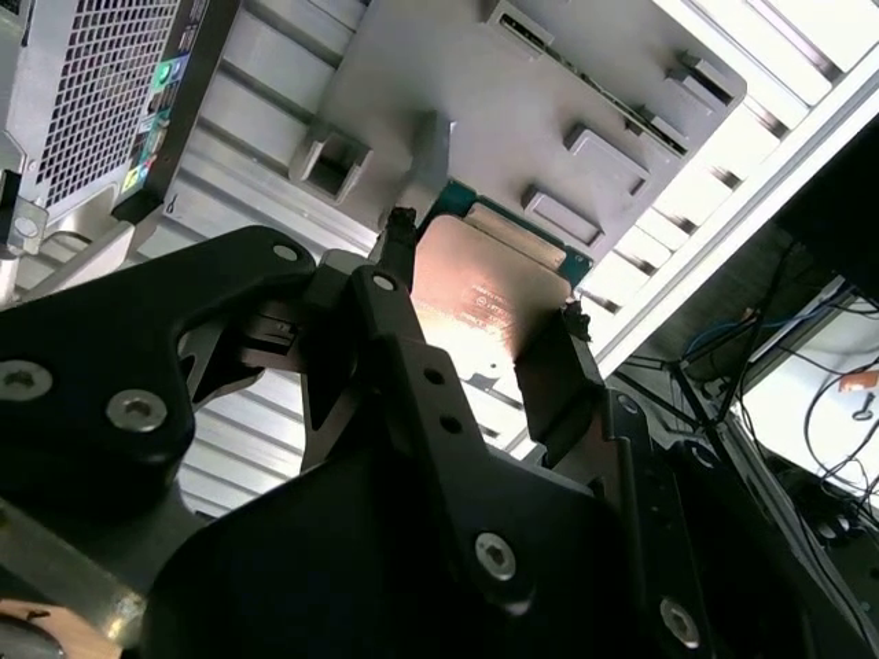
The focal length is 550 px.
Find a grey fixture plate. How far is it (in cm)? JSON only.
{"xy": [426, 55], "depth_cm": 32.2}
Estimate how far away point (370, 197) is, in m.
0.371
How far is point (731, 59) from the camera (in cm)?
32.3
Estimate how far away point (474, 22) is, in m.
0.312
